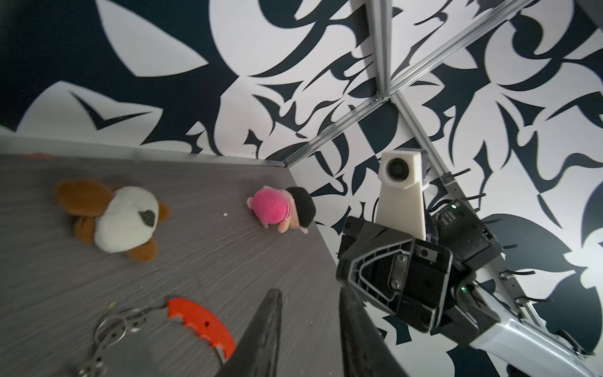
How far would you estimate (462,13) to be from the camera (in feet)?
1.759

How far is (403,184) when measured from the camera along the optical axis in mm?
197

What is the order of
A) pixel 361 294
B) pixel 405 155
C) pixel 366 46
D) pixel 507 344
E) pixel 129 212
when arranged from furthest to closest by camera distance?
pixel 366 46, pixel 507 344, pixel 129 212, pixel 405 155, pixel 361 294

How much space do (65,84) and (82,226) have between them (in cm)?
13.9

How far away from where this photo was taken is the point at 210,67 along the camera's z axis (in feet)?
0.985

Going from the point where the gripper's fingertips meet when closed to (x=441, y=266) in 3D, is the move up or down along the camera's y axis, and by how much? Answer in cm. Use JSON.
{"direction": "down", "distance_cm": 2.0}

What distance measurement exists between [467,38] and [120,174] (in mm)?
915

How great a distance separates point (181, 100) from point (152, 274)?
231 mm

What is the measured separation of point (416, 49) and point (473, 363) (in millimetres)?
920

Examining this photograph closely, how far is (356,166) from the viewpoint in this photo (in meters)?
0.783

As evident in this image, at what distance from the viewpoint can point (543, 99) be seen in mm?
601

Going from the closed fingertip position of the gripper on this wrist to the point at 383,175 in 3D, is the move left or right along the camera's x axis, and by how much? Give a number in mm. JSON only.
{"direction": "right", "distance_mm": 74}

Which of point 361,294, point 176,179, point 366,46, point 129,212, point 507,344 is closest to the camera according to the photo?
point 361,294

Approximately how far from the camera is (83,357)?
0.619ft

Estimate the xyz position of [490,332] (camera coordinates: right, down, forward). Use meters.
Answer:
(0.223, 0.176, 0.259)

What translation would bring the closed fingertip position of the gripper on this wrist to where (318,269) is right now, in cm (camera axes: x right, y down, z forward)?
(3.1, 19.8, 53.9)

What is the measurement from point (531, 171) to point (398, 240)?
72.3 centimetres

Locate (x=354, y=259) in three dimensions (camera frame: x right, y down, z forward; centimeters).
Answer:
(3.2, 5.2, 14.7)

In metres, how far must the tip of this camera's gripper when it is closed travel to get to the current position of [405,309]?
0.129

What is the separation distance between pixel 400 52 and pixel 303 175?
498mm

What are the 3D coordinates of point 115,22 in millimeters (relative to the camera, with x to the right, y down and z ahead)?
(-186, -141, 201)

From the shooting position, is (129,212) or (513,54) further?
(513,54)

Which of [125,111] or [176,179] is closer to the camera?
[125,111]

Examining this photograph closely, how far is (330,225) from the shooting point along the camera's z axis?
0.824 metres

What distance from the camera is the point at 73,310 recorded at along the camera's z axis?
7.74 inches

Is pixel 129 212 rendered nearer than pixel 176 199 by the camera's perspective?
Yes

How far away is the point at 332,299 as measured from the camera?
0.612 metres
